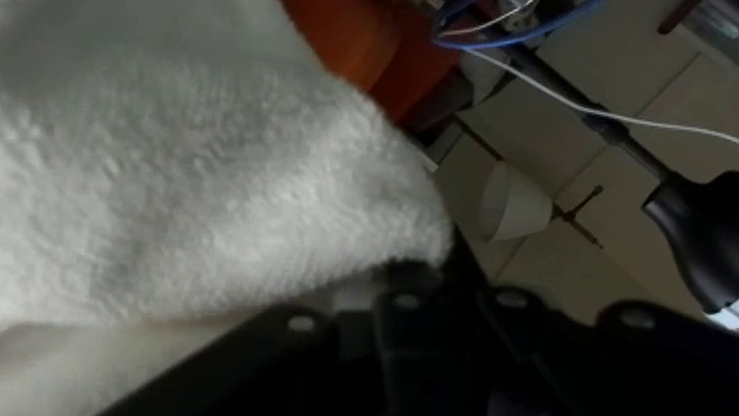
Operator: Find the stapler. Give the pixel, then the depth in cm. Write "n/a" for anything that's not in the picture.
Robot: n/a
Operator: Locate the white towel with one point. Write "n/a" for anything that's not in the picture.
Robot: x=29, y=162
